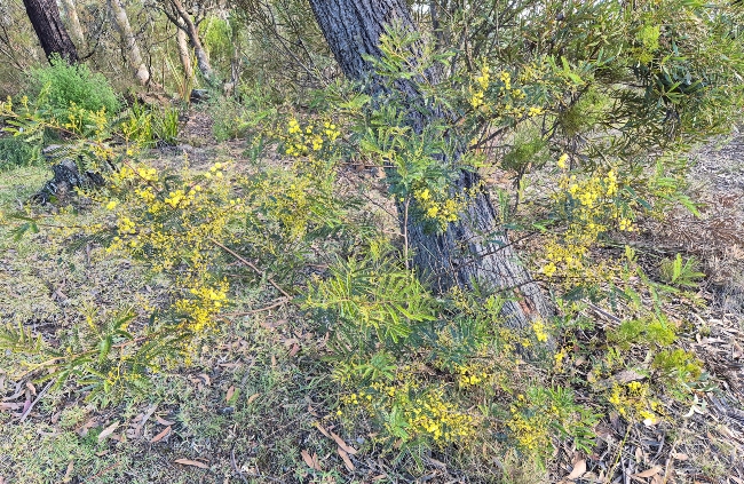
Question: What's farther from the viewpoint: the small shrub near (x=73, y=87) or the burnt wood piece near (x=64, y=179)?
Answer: small shrub

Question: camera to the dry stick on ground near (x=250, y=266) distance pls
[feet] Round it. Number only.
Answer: 5

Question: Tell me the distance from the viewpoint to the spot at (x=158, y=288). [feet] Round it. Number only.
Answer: 8

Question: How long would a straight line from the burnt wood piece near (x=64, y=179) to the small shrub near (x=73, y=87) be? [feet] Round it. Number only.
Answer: 3

